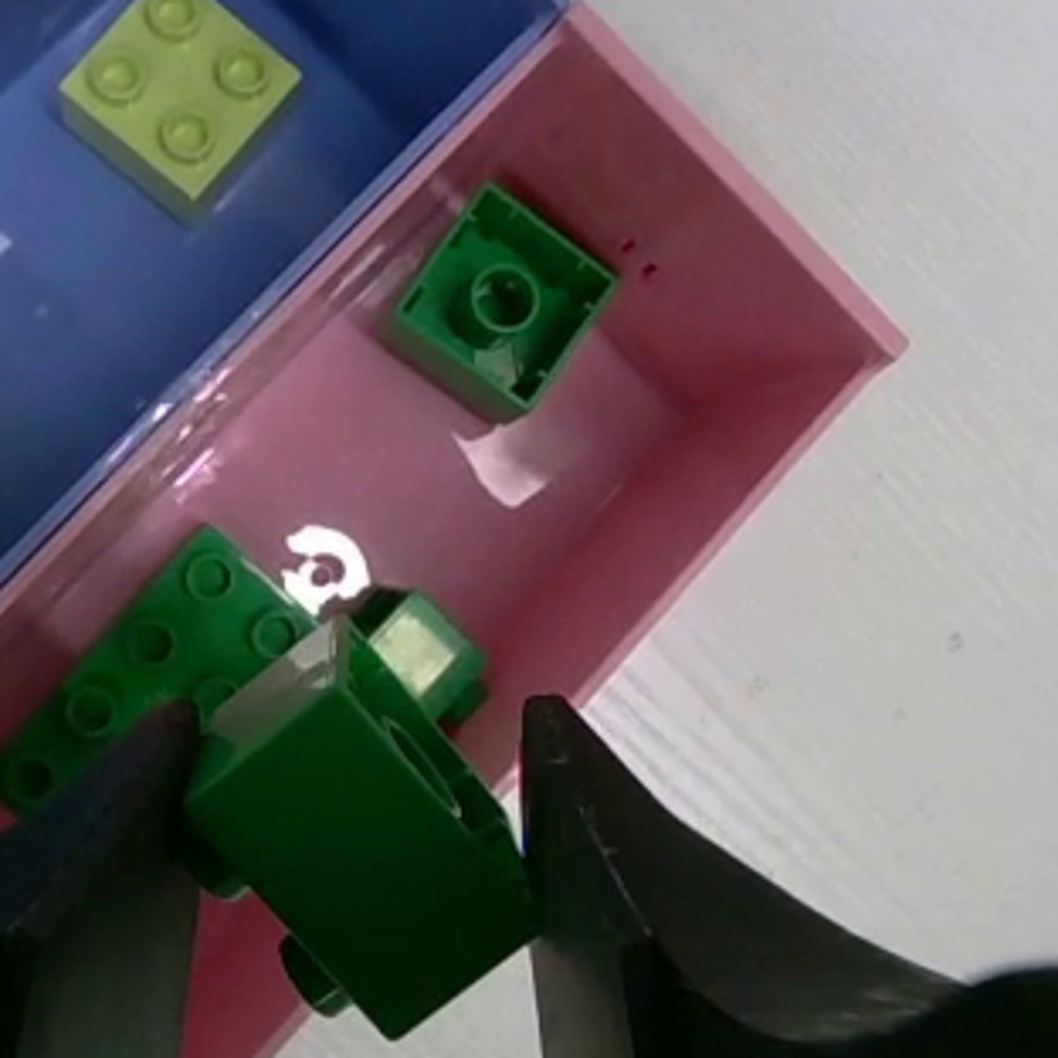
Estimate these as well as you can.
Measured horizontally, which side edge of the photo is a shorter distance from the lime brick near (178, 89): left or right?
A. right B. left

B. left

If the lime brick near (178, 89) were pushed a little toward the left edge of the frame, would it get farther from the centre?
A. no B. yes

B. yes

